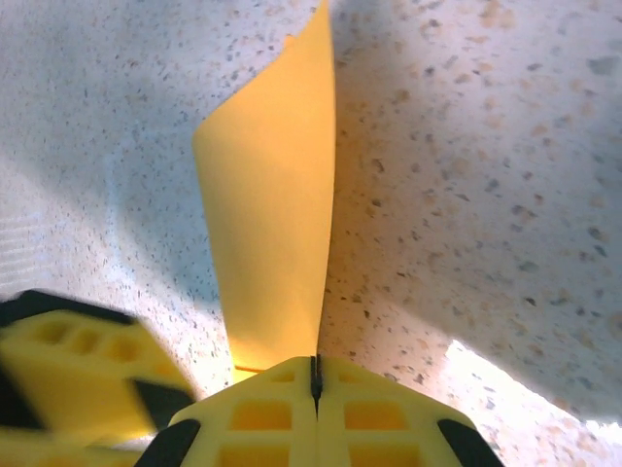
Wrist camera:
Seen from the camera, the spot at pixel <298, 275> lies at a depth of 0.13 metres.
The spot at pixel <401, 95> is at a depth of 0.10 metres.
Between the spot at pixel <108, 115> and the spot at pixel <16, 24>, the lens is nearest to the spot at pixel <108, 115>.
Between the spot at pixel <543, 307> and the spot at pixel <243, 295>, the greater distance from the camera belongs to the spot at pixel <243, 295>.
